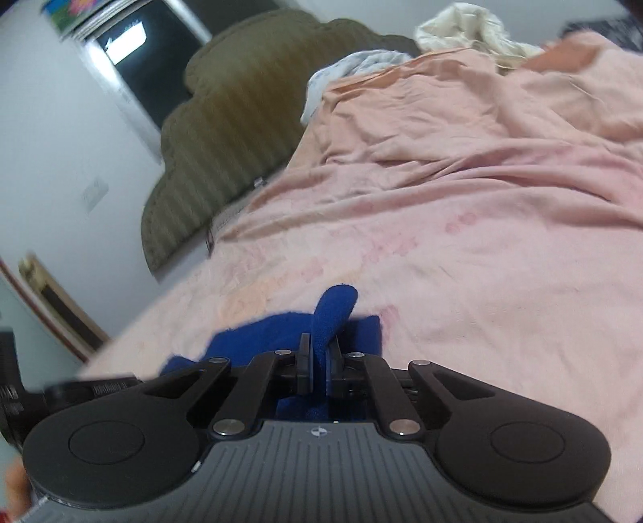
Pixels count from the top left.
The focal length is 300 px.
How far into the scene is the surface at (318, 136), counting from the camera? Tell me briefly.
From the lens, the surface at (318, 136) is about 58.3 cm away.
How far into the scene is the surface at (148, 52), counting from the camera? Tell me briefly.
From the lens, the surface at (148, 52) is about 106.0 cm away.
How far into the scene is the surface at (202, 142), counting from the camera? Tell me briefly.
From the lens, the surface at (202, 142) is about 124.6 cm away.
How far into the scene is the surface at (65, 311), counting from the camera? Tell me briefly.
From the lens, the surface at (65, 311) is about 100.6 cm away.
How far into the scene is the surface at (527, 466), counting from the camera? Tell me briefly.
From the lens, the surface at (527, 466) is about 3.7 cm away.
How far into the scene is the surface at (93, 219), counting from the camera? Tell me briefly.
From the lens, the surface at (93, 219) is about 117.2 cm away.
